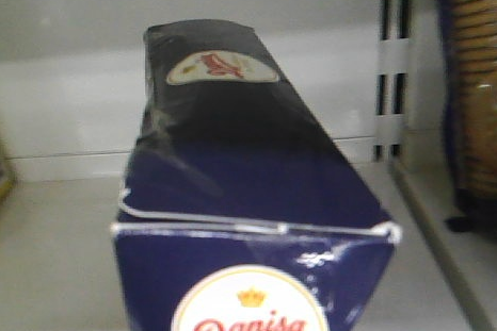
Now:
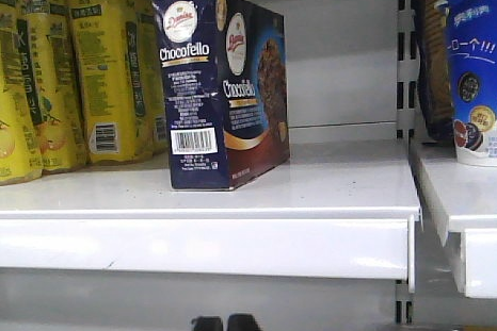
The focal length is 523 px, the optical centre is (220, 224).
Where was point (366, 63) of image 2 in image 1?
[329, 43]
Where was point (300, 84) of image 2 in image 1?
hidden
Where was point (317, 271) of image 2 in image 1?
out of view
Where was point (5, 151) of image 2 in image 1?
out of view
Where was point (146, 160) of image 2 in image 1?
out of view
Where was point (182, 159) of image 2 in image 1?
out of view
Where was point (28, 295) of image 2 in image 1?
out of view
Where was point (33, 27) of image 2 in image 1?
out of view
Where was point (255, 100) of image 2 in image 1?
hidden
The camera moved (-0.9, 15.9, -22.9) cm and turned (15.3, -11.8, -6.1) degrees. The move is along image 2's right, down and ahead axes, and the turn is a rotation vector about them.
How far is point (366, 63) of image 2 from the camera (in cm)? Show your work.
Same point in image 1: (329, 43)
Lens distortion: small
With the camera's turn undone = (329, 43) rotated by (-15.3, 11.8, 6.1) degrees = (451, 201)
Parallax in y = 201 − 63 = 138 px
Pixels from centre = 201 − 224 = -23 px
Depth = (focal length × move down − pixels from centre × move ahead) ÷ parallax = (523 × 15.9 − (-23) × (-22.9)) ÷ 138 = (8315.7 − 526.7) ÷ 138 = 7789 ÷ 138 = 56.4 cm
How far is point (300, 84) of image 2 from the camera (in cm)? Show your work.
Same point in image 1: hidden, so can't triangulate
Estimated depth ≈ 58.7 cm
